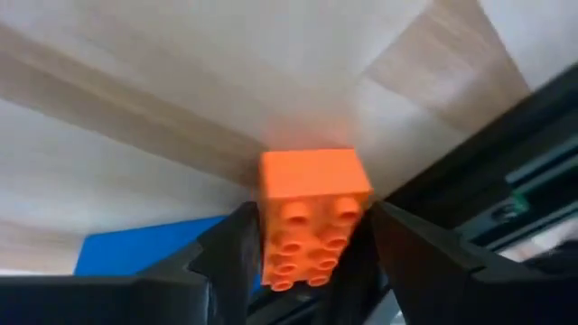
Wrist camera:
(1) my fingertips and the orange block seen at (316, 186): how far apart? Give it in inches.
Solution: Looks like 0.9 in.
